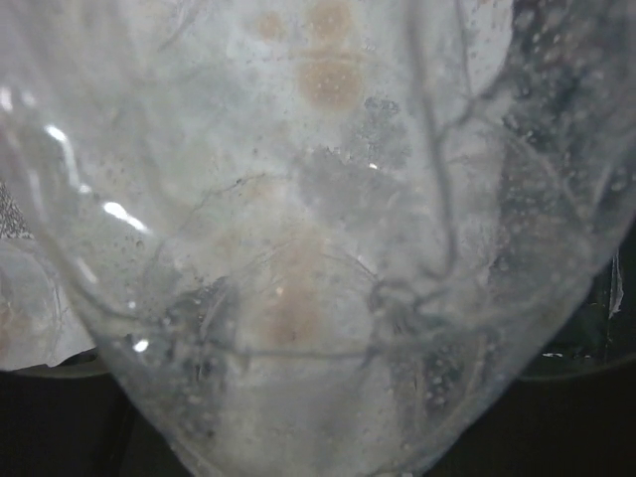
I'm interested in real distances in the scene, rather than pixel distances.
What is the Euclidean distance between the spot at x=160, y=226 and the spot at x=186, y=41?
0.128 metres.
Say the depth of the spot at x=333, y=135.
0.263 metres.
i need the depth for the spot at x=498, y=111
0.267 metres.
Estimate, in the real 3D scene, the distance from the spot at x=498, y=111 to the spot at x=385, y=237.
0.122 metres.
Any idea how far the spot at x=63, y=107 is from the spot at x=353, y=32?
0.203 metres.
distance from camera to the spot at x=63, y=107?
0.255 metres.
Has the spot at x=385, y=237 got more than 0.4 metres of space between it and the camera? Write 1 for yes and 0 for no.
0
